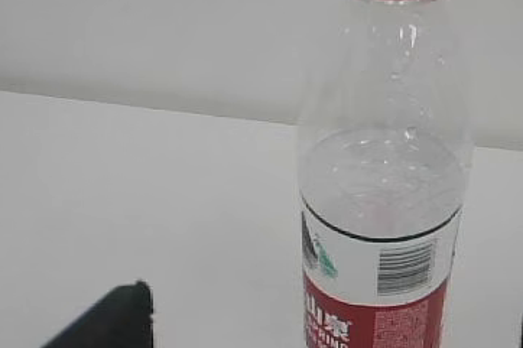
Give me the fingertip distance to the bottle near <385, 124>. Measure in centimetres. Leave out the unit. 11.7
